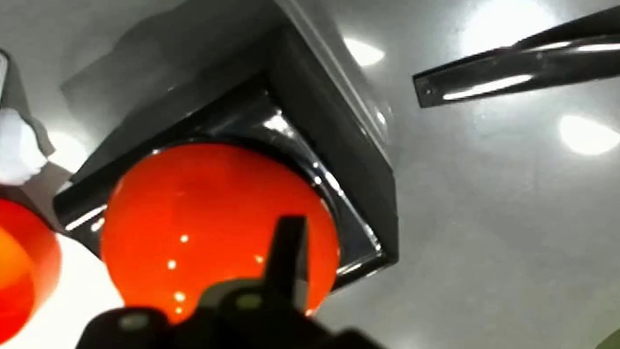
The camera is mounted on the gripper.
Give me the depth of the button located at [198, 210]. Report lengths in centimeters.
Roughly 22.3 centimeters.
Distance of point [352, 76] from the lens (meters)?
Roughly 0.301 meters.
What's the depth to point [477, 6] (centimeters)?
27.9 centimeters, roughly.
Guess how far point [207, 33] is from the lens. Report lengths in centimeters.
30.0 centimeters, roughly.
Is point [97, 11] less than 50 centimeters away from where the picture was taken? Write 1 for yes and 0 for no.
1
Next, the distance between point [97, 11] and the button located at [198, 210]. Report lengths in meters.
Best guess: 0.130 meters.
